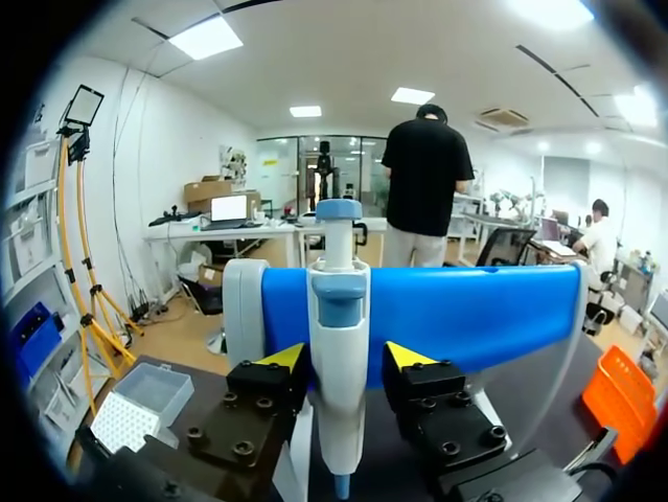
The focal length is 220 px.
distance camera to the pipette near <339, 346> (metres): 0.07
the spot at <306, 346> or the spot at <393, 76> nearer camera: spot at <306, 346>
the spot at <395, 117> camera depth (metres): 4.03
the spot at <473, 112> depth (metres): 2.76
